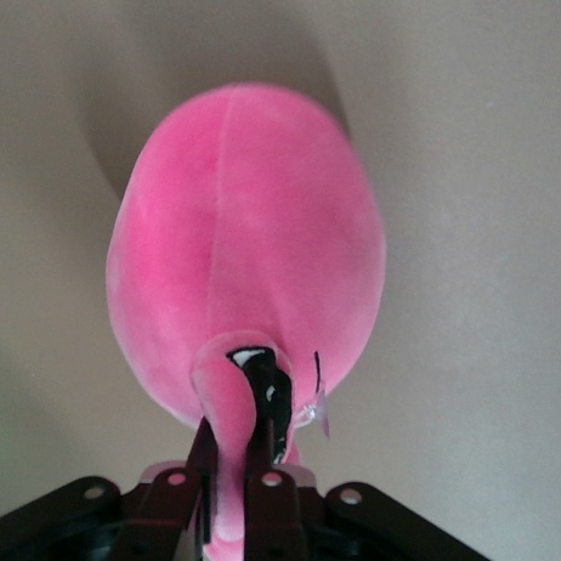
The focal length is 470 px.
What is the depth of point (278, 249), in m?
0.183
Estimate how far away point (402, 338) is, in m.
0.356
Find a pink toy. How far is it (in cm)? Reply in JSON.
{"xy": [249, 242], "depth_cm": 18.3}
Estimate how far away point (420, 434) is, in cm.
41.9
